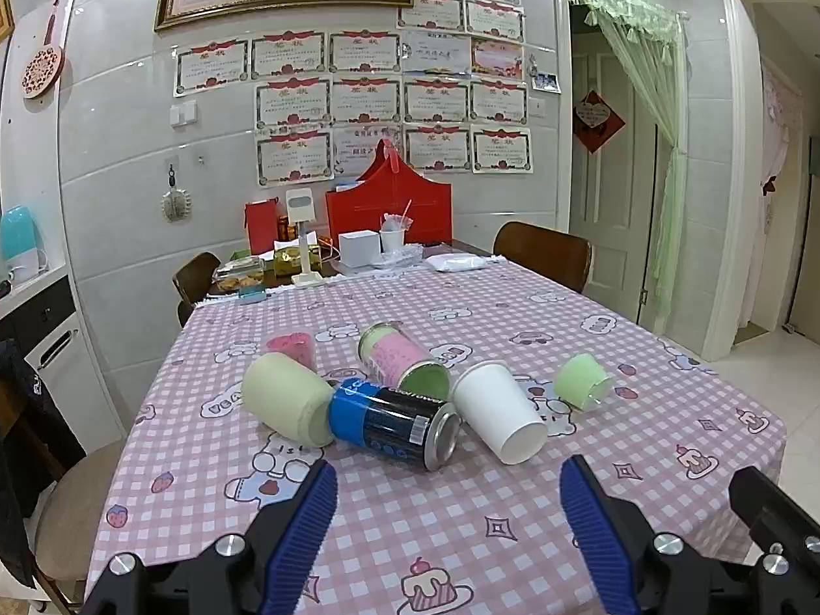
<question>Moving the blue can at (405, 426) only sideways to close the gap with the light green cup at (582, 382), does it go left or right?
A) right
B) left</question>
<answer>A)</answer>
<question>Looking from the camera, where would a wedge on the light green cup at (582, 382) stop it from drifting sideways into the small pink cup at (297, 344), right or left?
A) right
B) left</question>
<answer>B)</answer>
